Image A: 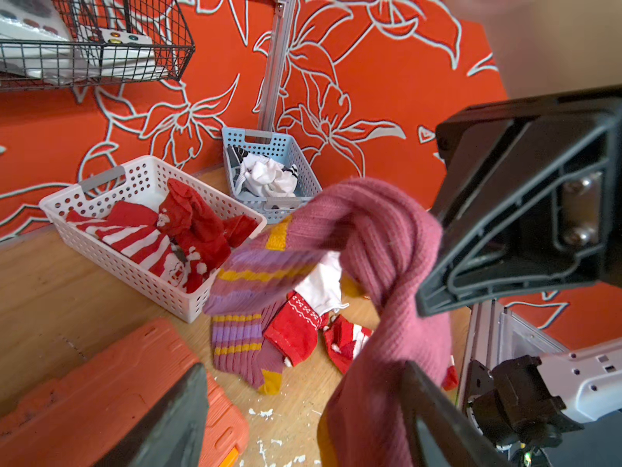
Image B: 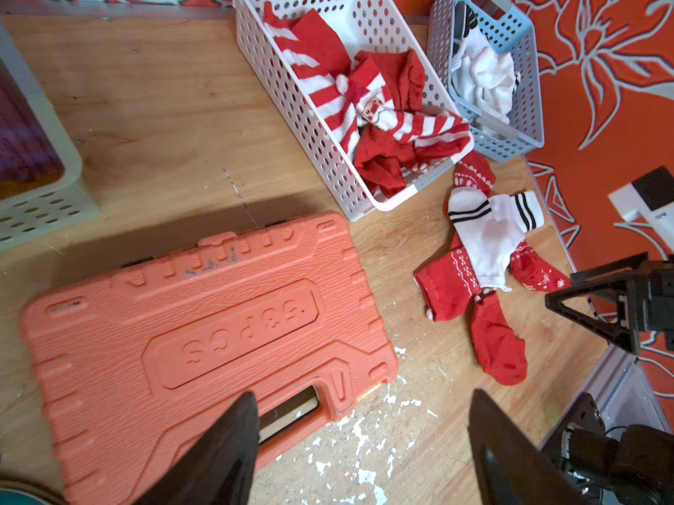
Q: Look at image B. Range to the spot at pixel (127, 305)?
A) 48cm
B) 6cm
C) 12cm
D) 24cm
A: D) 24cm
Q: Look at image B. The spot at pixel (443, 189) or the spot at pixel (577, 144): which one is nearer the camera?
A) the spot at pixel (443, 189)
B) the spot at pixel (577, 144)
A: A) the spot at pixel (443, 189)
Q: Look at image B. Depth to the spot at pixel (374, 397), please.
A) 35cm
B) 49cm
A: A) 35cm
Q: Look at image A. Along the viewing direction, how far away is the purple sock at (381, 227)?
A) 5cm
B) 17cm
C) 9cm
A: C) 9cm
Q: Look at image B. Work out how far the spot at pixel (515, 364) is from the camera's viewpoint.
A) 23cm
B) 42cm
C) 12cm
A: B) 42cm
